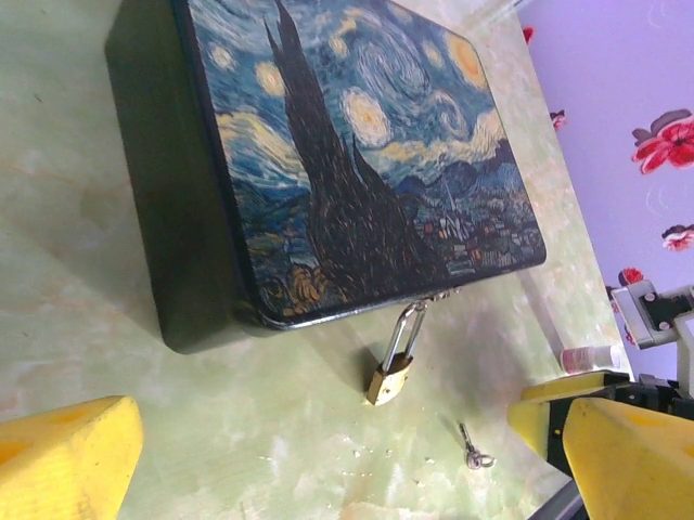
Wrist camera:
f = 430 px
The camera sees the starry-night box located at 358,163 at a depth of 0.194 m.
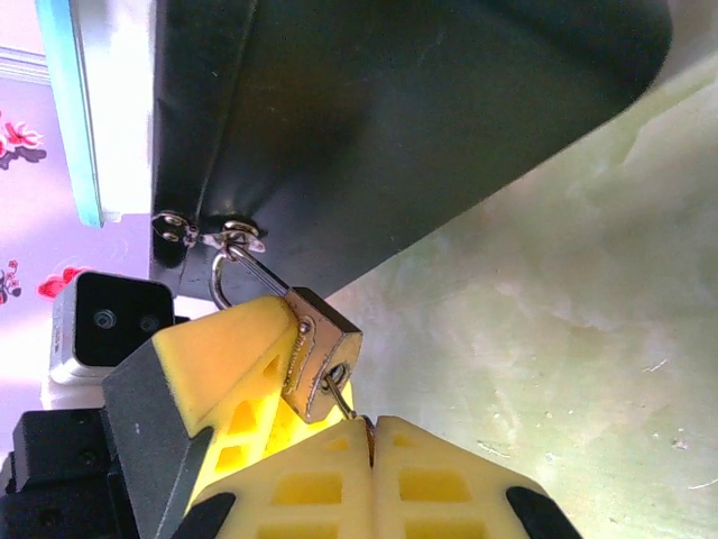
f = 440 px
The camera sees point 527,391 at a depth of 0.151 m.
